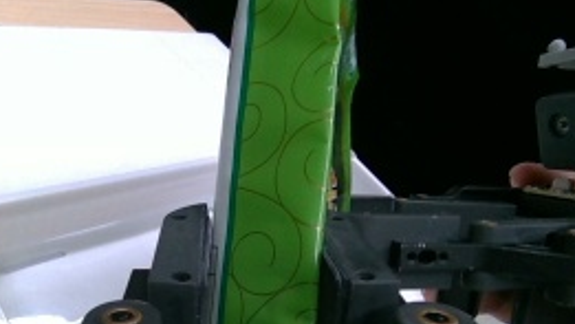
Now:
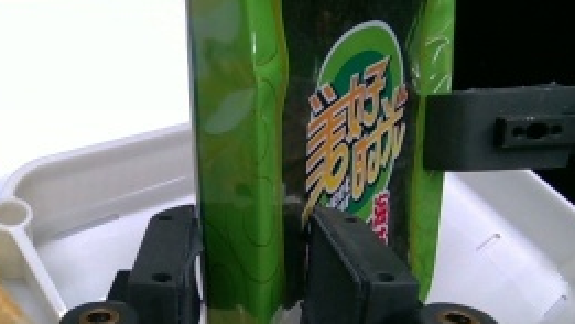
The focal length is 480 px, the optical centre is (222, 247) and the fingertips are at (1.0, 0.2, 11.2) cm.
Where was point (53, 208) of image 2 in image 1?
[5, 244]
